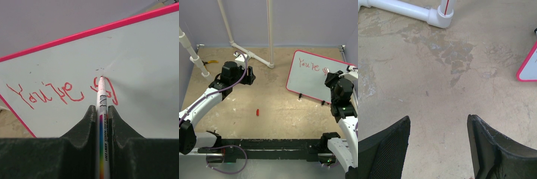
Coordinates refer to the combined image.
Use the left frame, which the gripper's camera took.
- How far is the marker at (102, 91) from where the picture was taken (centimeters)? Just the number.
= 15.2
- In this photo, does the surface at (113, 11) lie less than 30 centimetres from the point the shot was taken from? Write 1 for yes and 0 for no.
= 0
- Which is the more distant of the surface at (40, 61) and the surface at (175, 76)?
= surface at (40, 61)
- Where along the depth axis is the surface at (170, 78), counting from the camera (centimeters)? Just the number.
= 17.1
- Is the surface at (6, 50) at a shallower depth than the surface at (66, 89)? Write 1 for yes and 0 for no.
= 0
